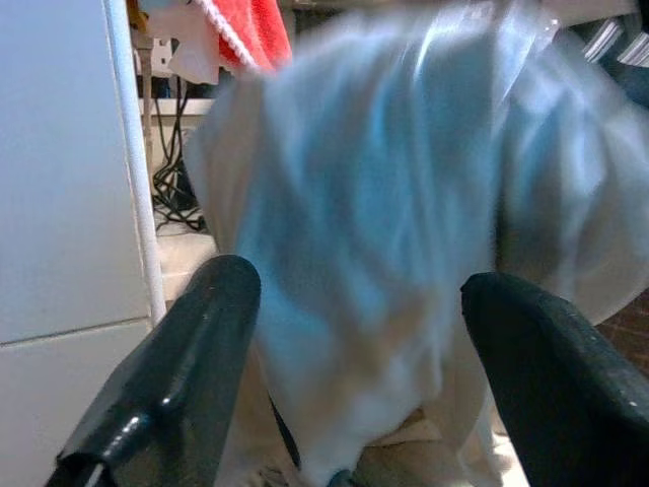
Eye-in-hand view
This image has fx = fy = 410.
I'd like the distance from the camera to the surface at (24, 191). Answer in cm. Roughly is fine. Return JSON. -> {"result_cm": 24}
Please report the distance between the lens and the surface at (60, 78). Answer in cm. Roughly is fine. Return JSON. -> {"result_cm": 23}
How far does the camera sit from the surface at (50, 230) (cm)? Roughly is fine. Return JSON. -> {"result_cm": 25}
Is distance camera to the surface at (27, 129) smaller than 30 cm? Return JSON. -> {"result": true}
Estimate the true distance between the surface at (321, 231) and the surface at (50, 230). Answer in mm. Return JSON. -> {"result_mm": 209}
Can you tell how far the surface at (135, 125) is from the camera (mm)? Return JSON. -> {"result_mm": 251}
